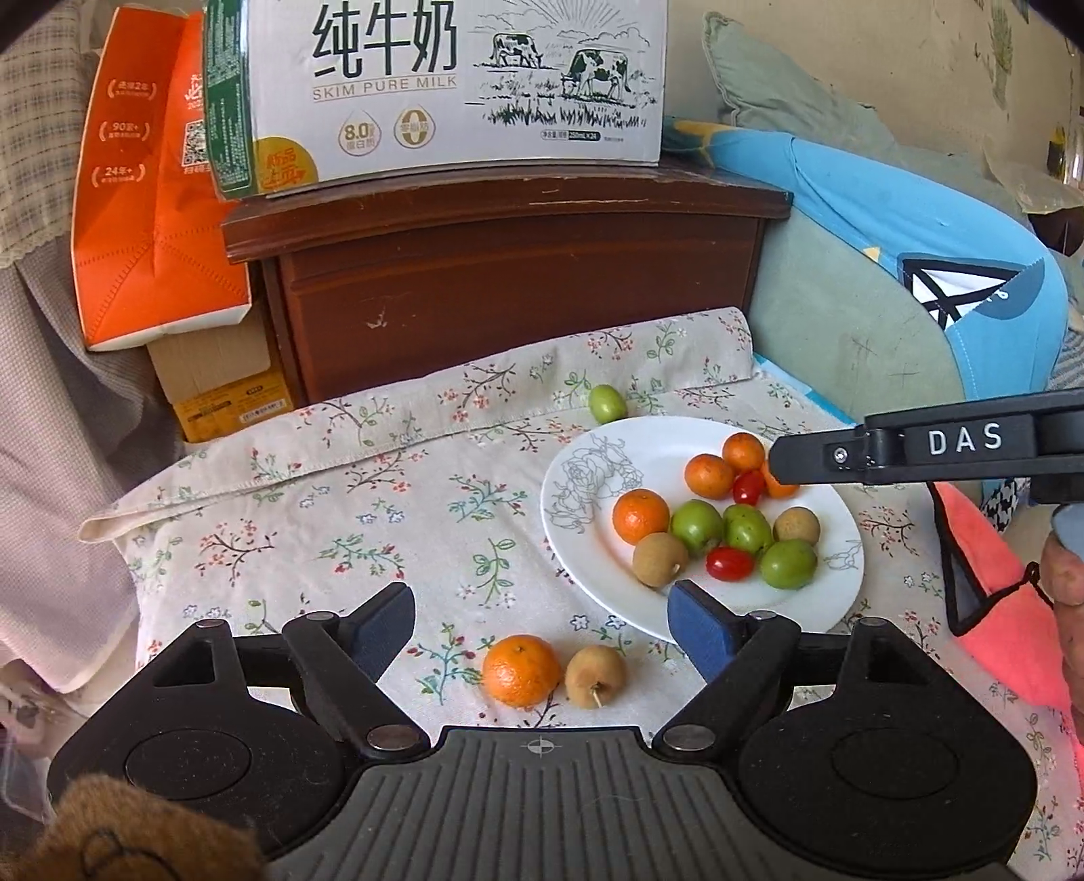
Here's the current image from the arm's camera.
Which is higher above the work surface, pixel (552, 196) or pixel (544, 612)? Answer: pixel (552, 196)
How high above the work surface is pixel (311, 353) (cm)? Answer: approx. 6.4 centimeters
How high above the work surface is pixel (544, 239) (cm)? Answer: approx. 12.6 centimeters
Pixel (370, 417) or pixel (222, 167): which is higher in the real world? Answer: pixel (222, 167)
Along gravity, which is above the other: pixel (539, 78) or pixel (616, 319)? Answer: pixel (539, 78)
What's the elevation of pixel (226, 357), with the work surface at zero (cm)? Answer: approx. 3.2 centimeters
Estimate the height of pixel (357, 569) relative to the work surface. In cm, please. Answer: approx. 0.0 centimeters
